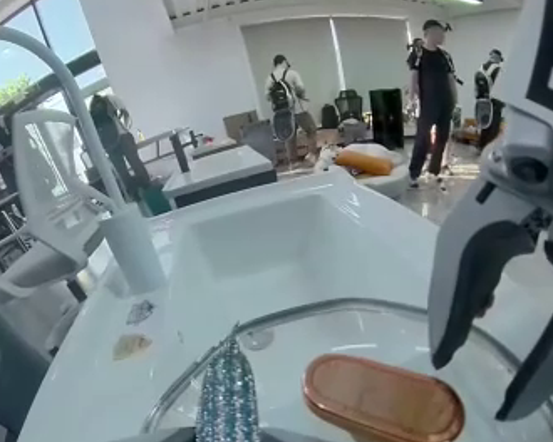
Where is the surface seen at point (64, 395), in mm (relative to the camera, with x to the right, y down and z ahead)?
(-182, 144, 129)

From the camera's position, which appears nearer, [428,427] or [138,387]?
[428,427]

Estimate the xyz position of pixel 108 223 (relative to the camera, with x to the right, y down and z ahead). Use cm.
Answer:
(-19.6, -0.7, 25.8)

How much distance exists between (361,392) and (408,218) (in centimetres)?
33.3

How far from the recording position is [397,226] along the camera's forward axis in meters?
0.365

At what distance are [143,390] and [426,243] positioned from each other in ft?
1.198

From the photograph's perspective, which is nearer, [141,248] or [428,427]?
[428,427]

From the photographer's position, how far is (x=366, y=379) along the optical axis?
99 millimetres

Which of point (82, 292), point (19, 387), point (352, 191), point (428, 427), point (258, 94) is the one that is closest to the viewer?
point (428, 427)

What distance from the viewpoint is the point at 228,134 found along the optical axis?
4.564 meters

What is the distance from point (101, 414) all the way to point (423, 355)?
286 millimetres

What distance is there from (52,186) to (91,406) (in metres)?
0.909

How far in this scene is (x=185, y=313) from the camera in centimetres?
30.3

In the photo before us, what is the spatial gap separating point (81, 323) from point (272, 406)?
235mm

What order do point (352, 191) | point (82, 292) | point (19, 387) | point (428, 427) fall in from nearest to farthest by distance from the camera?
point (428, 427) < point (19, 387) < point (352, 191) < point (82, 292)

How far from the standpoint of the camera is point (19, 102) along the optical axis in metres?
3.361

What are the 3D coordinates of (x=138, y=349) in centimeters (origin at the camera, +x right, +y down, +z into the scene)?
(-13.9, 12.7, 20.4)

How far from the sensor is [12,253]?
1867 millimetres

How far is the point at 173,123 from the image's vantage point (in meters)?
4.319

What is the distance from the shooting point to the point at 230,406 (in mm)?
69

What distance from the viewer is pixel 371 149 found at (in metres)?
2.715

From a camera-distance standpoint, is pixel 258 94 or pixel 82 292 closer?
pixel 82 292

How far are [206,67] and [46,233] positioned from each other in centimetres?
454.0
